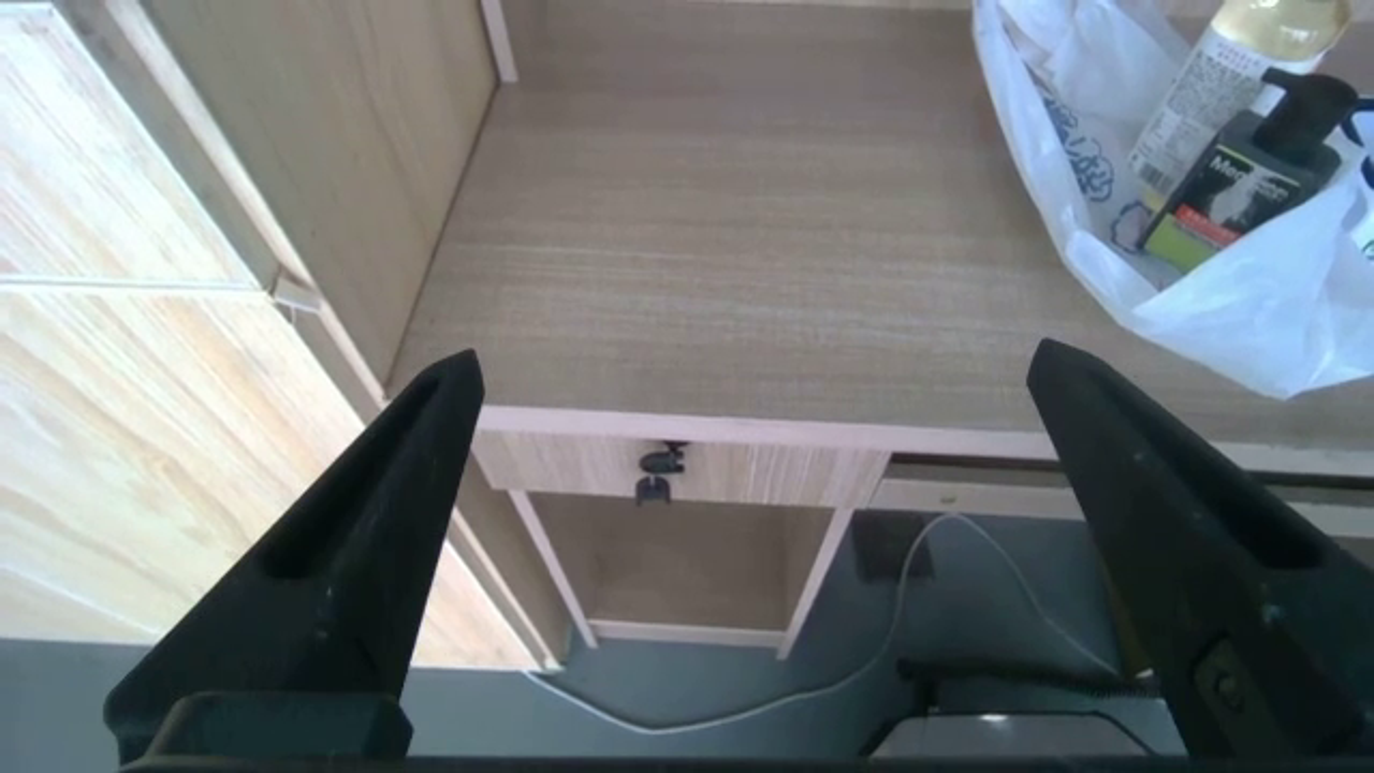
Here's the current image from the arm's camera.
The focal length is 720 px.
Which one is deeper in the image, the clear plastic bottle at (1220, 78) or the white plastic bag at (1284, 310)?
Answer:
The clear plastic bottle
